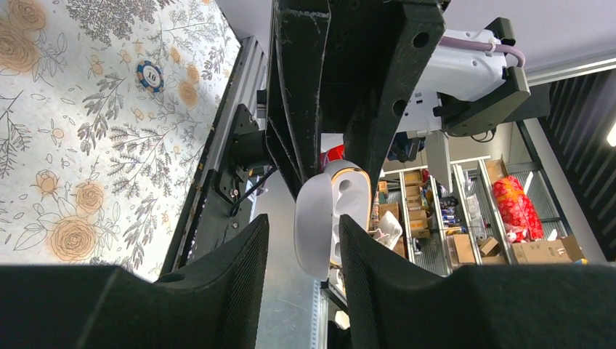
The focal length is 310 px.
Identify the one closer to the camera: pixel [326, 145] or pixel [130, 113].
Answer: pixel [130, 113]
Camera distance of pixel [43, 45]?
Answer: 285 mm
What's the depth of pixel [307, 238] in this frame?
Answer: 143 mm
